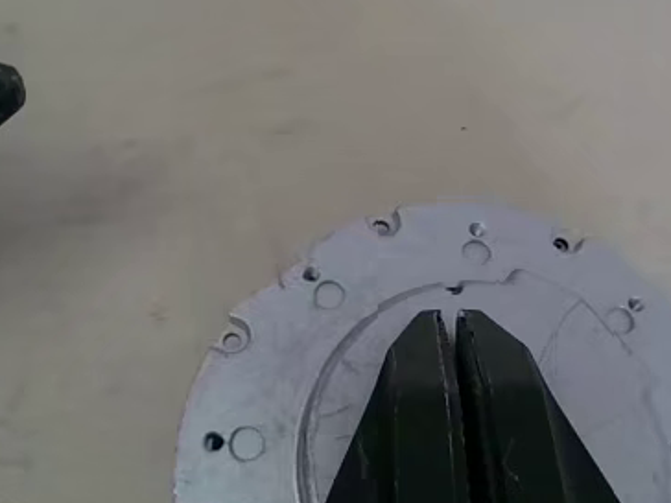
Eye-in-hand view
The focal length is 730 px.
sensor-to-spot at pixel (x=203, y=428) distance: 4.2 inches
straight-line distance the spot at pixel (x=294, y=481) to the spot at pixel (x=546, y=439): 1.7 inches
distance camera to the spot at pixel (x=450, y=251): 4.7 inches
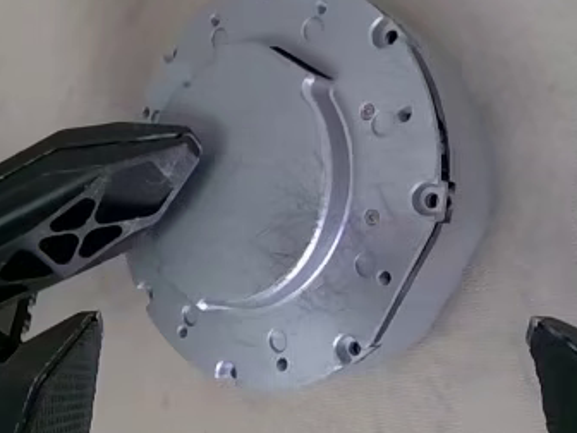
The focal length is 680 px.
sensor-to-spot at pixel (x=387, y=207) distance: 5.2 inches
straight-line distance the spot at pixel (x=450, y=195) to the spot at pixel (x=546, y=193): 1.3 inches
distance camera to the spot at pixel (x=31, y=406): 2.9 inches
